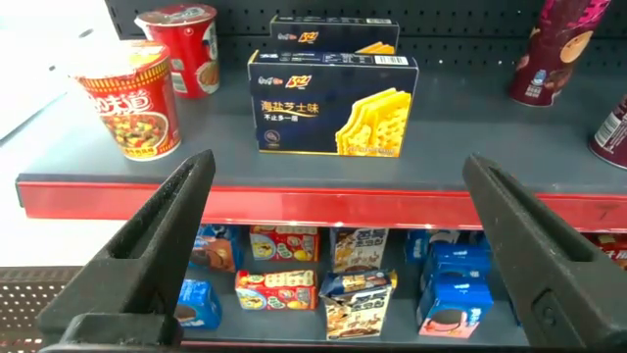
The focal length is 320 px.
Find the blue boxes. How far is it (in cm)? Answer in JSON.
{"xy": [333, 103], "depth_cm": 30.7}
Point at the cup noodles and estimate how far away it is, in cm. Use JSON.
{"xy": [127, 99], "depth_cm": 28.9}
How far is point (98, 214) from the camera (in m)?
0.333
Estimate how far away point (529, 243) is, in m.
0.084
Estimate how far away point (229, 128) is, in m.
0.386
